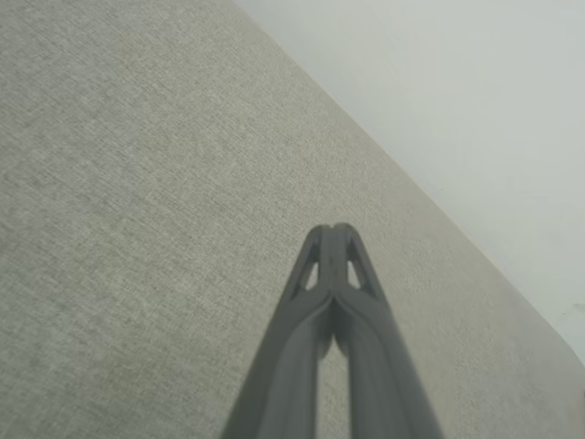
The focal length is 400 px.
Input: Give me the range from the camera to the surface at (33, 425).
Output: 14.5 centimeters
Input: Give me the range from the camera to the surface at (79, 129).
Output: 20.3 centimeters
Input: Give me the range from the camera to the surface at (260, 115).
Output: 30.6 centimeters
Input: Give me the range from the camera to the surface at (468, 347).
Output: 33.4 centimeters
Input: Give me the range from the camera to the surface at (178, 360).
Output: 18.2 centimeters
